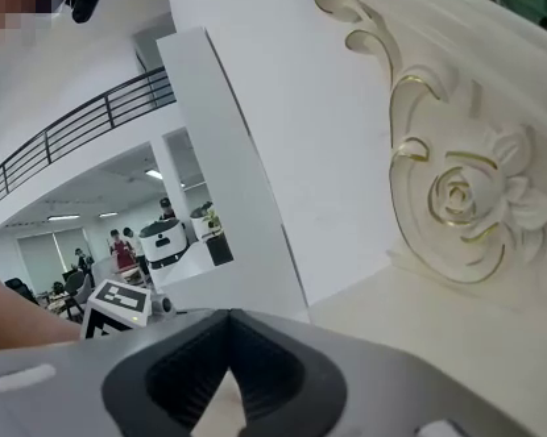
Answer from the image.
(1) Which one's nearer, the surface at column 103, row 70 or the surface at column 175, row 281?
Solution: surface at column 175, row 281
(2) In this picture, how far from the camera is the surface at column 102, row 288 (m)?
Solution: 0.15
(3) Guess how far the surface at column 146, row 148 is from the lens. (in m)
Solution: 2.61
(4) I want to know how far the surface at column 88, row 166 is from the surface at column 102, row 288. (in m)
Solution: 3.56
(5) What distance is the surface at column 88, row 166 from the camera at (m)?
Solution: 2.27
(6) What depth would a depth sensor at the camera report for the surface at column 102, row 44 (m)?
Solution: 2.18
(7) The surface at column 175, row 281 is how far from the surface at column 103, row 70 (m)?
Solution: 4.32
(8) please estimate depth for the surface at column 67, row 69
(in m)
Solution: 2.03
